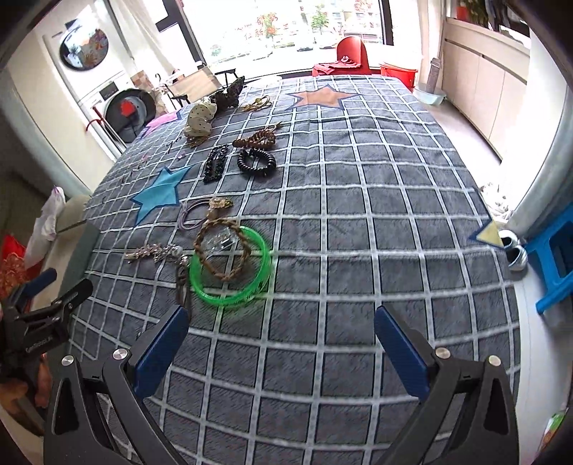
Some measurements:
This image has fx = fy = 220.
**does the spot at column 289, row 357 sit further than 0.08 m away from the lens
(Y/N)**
Y

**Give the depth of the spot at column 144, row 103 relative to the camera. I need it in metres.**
1.31 m

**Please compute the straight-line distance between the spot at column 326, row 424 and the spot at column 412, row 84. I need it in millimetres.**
2033 mm

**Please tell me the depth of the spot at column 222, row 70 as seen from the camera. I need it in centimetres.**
133 cm

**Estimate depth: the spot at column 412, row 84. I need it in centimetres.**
117 cm

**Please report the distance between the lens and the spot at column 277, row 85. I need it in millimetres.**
445 mm

